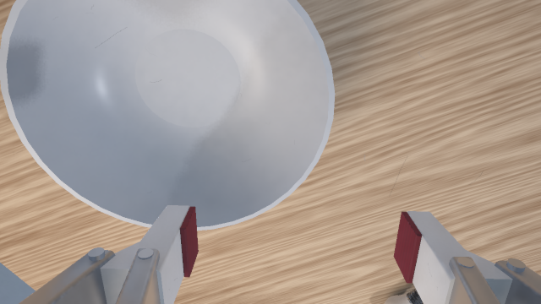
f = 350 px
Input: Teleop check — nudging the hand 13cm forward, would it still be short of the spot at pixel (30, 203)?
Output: no
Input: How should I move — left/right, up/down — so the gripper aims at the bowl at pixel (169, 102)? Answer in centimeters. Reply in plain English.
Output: 7.6cm to the left and 3.1cm up should do it.
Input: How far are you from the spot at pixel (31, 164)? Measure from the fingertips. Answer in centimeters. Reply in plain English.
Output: Around 20.3cm to the spot at pixel (31, 164).
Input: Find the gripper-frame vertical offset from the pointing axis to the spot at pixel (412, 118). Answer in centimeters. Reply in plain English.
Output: That's 1.5cm up, gripper frame.
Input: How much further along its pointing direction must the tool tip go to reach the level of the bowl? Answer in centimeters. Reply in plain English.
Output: 9.4cm from the fingertips.
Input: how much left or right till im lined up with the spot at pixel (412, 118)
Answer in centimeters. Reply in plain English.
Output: Probably 8.7cm to the right.
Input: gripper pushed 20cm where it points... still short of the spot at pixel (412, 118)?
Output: no
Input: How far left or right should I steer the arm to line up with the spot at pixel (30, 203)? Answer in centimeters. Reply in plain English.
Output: Just about 19.1cm to the left.
